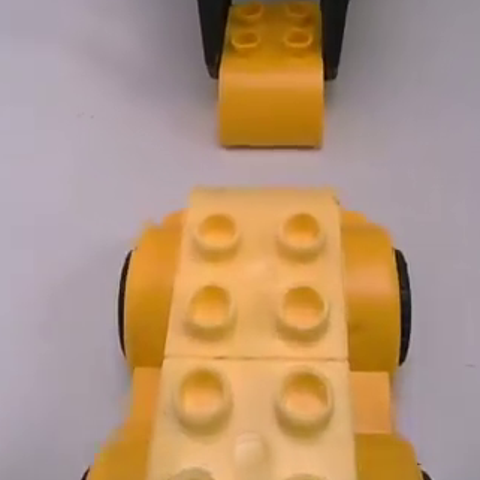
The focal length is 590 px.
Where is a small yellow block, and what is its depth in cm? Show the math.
Position in the image: (271, 65)
Edges: (220, 74), (322, 74)
Size in the image = 322 - 220 = 102 px
Actual size ≈ 3.0 cm
Depth = focal length · actual size / size in the image = 590 · 3.0 / 102 = 17.4 cm
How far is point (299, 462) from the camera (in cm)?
8.6
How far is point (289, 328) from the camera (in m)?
0.099
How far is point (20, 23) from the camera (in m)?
0.238
